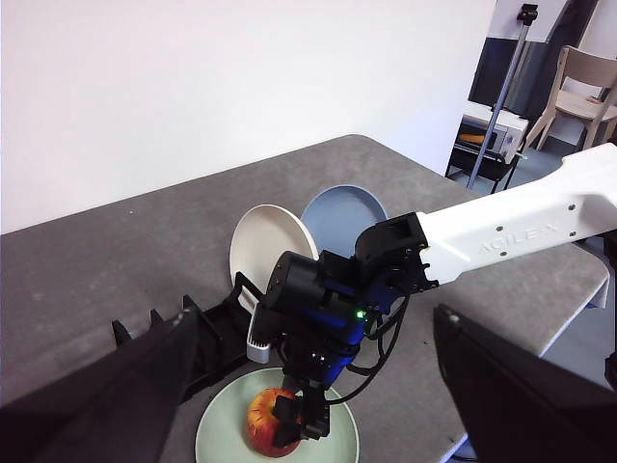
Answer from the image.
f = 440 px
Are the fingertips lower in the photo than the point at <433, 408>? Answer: No
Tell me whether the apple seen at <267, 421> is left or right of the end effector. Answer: Left
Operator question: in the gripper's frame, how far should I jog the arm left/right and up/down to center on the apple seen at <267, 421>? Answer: 2 in left, 12 in down
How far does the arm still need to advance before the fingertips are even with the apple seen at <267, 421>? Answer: About 11 in
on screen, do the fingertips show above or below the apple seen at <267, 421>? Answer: Above
